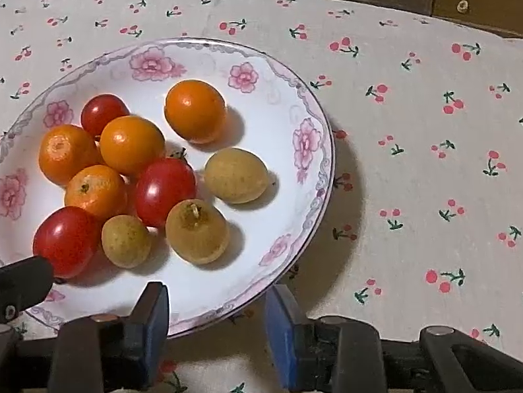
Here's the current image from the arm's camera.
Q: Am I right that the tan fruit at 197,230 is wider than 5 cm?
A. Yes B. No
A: B
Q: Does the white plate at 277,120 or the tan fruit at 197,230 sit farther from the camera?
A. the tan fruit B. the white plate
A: B
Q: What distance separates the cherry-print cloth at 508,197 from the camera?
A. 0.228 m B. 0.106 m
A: A
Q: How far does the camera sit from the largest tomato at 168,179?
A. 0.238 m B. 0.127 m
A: A
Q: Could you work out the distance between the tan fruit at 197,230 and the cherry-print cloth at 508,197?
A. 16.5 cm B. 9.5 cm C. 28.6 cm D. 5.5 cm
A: A
